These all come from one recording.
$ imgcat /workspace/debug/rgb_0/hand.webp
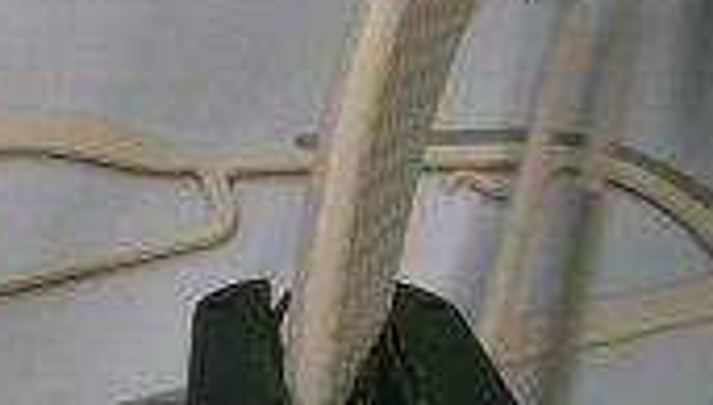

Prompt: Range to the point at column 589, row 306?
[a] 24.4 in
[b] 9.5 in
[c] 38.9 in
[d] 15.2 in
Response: b

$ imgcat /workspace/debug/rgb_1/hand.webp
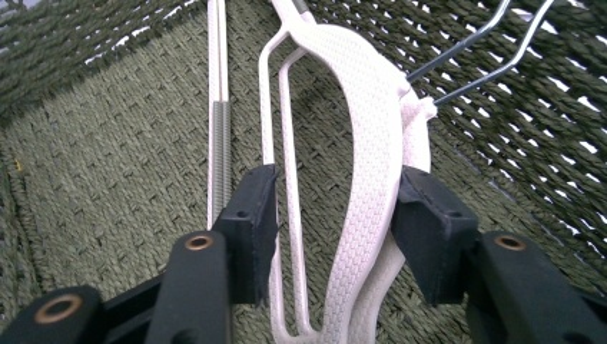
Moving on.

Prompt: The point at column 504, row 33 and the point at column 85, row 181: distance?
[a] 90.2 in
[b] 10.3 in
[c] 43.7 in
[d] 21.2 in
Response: b

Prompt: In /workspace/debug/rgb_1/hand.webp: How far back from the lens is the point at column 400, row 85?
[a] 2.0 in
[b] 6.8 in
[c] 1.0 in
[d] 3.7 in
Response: d

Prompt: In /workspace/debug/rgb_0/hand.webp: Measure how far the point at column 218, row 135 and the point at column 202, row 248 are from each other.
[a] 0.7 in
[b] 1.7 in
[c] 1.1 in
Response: b

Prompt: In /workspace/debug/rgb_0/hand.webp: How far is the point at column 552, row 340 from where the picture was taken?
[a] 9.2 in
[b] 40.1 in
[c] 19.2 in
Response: a

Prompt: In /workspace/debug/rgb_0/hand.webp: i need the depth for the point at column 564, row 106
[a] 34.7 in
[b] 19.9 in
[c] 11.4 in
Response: c

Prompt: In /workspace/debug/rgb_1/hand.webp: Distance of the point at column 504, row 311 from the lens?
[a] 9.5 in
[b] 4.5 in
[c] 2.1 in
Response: c

